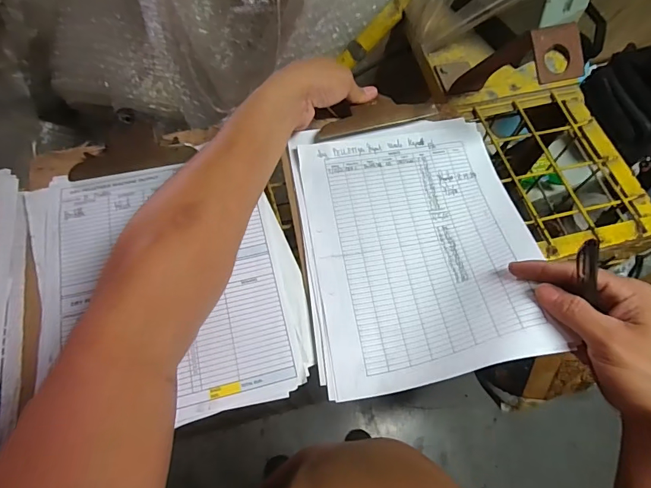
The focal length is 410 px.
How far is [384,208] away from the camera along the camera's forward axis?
45.0cm

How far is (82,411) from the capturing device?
228 millimetres

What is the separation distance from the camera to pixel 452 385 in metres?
1.555

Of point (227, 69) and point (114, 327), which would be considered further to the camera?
point (227, 69)

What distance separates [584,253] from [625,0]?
34.61 inches

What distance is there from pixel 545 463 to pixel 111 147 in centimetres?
161.7

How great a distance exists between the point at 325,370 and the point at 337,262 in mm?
109

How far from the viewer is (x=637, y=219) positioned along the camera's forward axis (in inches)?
18.45

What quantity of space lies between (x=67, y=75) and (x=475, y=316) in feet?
4.197

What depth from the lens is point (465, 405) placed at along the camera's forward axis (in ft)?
5.052

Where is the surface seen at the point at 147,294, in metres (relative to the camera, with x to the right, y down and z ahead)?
(-0.116, 0.033, 0.270)

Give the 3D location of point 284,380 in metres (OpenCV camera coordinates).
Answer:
(-0.037, 0.124, 0.374)

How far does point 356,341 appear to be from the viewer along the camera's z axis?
0.392 metres

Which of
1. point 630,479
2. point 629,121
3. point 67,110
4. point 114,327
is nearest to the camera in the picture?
point 114,327

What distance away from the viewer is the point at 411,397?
5.075ft

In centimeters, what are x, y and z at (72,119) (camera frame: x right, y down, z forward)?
(-93.9, -46.3, 155.0)

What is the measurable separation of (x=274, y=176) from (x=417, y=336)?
0.241 meters

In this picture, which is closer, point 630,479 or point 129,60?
point 630,479

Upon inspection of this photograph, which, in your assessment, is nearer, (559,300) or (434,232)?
(559,300)

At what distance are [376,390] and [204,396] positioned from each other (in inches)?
6.04

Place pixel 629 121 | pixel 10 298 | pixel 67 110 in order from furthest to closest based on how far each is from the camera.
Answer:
1. pixel 67 110
2. pixel 629 121
3. pixel 10 298

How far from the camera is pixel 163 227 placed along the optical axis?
29.5 centimetres

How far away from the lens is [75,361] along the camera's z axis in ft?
0.800
